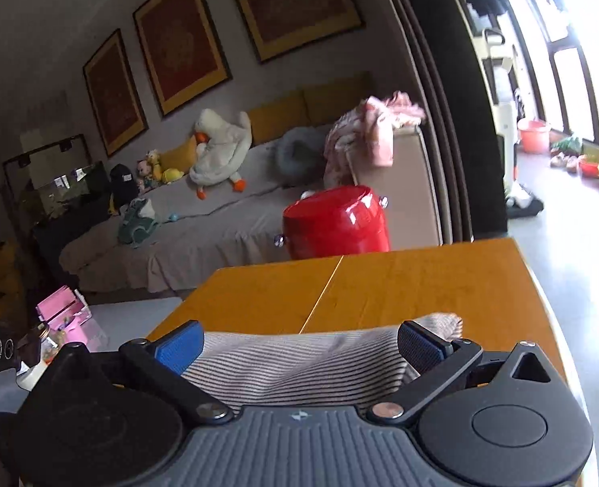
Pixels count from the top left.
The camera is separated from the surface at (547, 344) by 0.18 m.
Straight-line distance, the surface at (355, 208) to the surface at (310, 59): 1.34 m.
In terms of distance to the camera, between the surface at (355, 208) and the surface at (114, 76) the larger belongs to the surface at (114, 76).
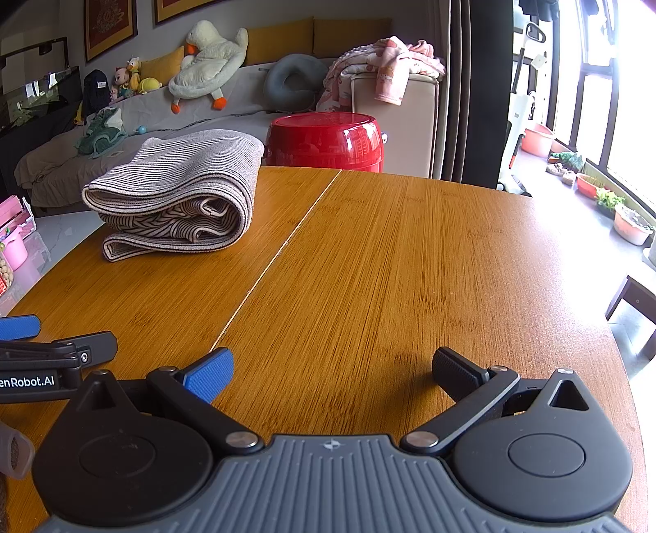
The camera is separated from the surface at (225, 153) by 0.26 m.
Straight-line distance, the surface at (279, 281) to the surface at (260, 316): 0.03 m.
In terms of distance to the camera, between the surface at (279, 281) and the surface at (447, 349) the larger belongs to the surface at (279, 281).
